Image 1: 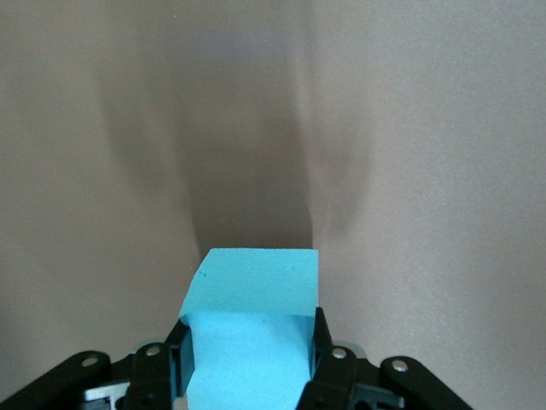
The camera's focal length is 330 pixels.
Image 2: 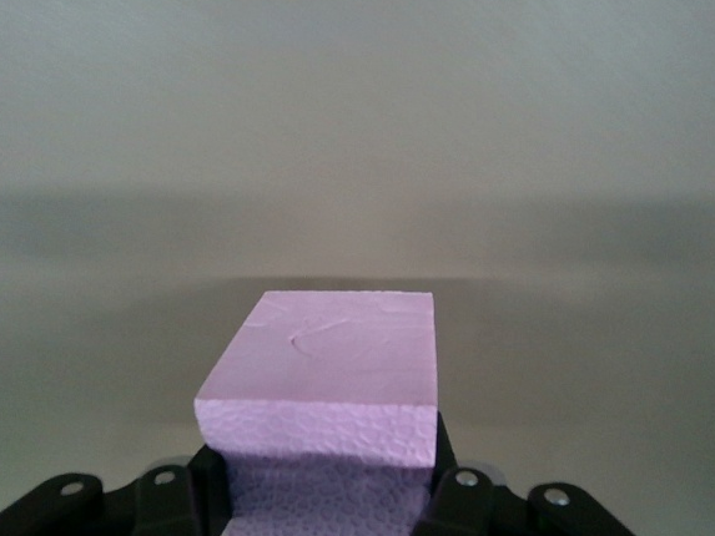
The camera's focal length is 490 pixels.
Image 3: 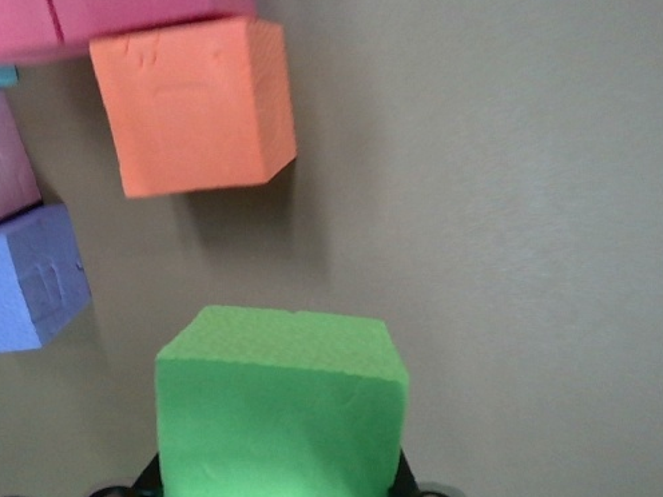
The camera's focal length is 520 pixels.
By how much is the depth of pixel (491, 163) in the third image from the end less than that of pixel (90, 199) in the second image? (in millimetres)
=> 60mm.
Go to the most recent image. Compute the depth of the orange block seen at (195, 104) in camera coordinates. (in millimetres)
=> 194mm.
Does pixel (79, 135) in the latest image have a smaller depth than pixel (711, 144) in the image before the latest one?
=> No.
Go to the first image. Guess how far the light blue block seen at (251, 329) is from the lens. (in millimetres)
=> 126mm.
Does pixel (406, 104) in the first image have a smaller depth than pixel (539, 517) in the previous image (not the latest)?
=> No.
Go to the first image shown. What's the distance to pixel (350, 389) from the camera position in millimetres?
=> 94mm.
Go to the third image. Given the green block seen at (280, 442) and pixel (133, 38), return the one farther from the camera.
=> Pixel (133, 38).
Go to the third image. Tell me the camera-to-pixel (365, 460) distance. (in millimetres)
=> 121mm.
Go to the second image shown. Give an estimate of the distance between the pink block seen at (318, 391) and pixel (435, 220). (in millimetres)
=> 117mm.
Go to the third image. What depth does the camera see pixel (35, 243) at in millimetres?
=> 248mm.
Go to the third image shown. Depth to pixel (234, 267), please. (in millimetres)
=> 279mm.
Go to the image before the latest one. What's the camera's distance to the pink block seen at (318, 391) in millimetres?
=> 121mm.
